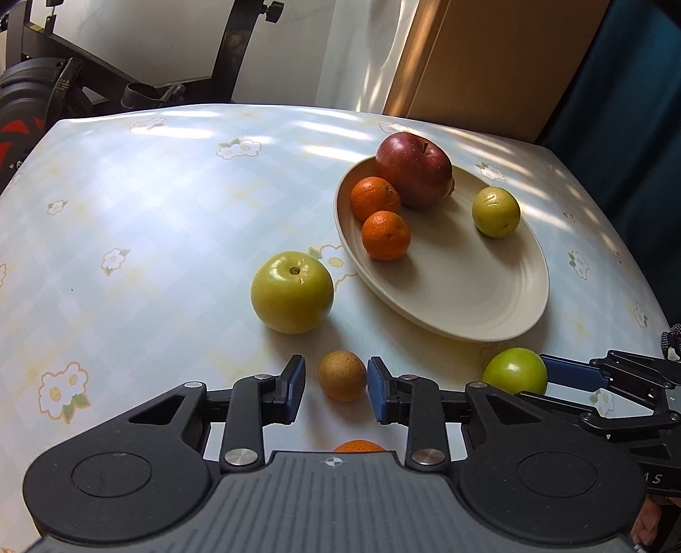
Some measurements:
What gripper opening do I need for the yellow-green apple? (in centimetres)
4.6
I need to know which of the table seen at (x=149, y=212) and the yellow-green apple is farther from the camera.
table
